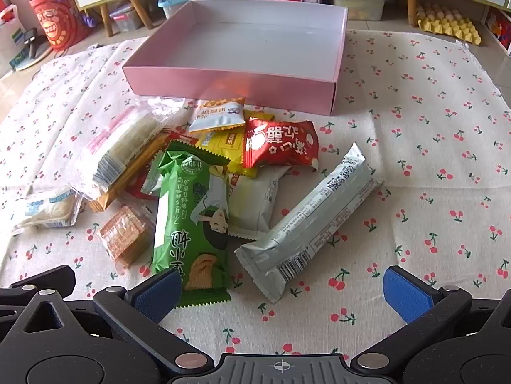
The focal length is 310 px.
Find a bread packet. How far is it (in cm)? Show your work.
Pixel: (216, 113)
Edge pixels: (194, 117), (243, 112)
Size in pixels = sqrt((243 - 194)**2 + (117 - 112)**2) = 49 px
Real size ~ 4.5 cm
Depth = focal length * real size / size in pixels = 310 * 4.5 / 49 = 28.5 cm
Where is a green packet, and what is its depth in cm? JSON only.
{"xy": [193, 209], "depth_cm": 19.7}
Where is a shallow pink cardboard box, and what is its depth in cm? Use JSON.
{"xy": [271, 53], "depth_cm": 38.3}
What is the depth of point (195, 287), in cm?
19.5
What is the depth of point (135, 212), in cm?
23.7
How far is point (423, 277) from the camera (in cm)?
21.9
